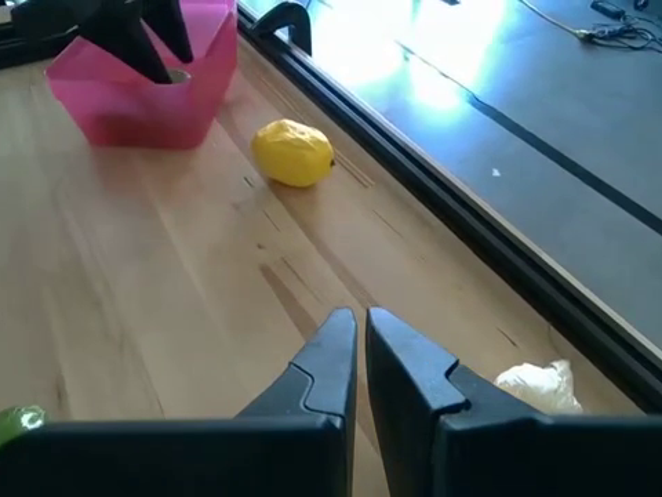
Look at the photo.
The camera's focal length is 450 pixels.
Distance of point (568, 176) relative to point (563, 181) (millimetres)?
44 mm

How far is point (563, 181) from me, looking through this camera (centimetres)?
171.1 cm

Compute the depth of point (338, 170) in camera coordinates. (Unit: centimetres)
38.4 cm

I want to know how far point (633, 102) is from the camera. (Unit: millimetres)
2074 mm

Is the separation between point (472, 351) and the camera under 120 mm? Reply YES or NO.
NO

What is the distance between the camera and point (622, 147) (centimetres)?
185.3 cm

